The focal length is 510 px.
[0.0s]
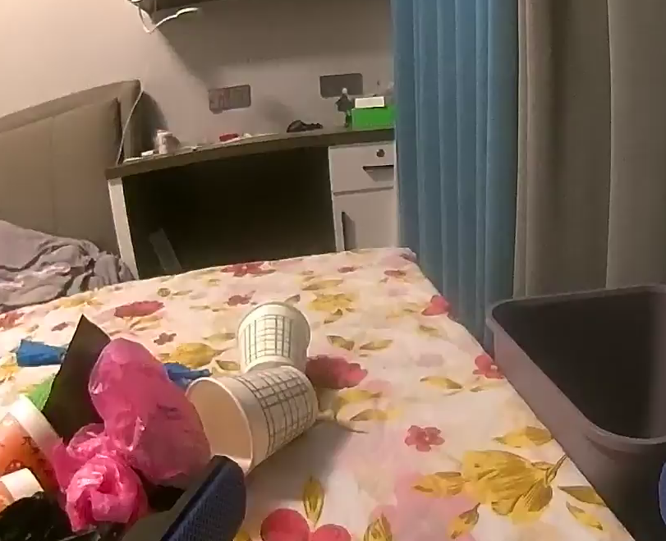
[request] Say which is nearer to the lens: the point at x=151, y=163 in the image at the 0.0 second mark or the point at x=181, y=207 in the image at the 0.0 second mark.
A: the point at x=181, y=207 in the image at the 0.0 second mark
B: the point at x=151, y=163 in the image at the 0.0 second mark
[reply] B
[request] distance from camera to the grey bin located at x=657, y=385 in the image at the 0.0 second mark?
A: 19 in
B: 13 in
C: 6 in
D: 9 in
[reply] A
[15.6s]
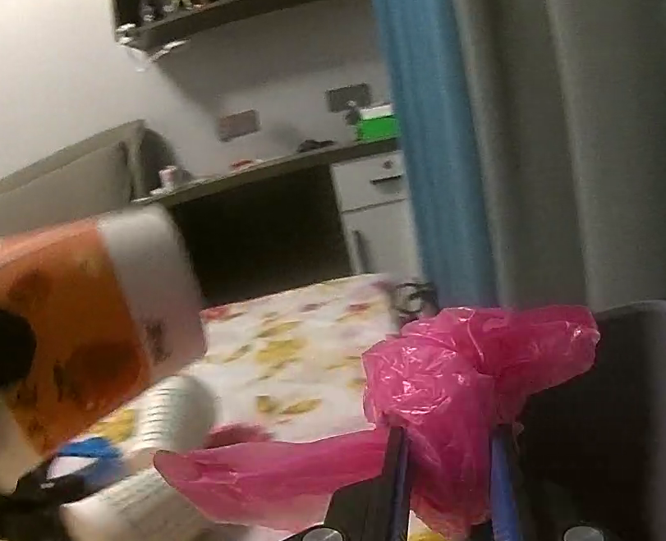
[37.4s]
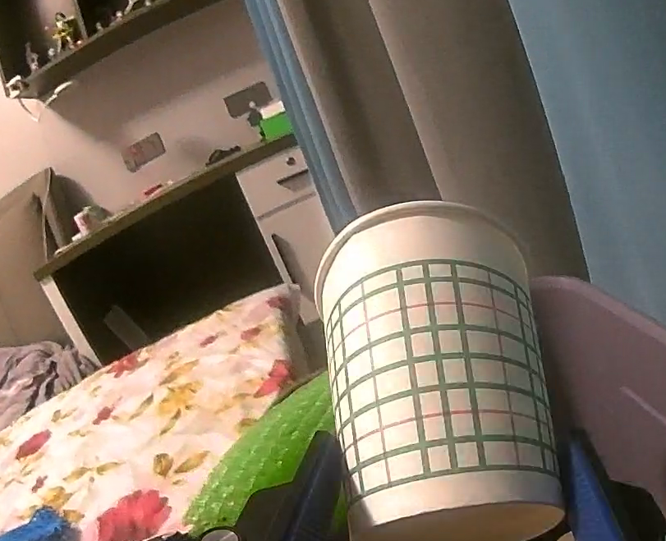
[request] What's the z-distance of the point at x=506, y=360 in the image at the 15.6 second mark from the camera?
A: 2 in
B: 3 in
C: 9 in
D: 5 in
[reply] D
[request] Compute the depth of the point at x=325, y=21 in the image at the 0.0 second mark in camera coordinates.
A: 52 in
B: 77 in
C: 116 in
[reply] B
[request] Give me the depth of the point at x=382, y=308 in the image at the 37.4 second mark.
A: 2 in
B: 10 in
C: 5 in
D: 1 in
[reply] C
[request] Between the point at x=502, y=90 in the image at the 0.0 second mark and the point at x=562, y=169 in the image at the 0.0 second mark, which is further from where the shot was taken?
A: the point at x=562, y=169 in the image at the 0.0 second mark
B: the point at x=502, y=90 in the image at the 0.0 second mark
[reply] B
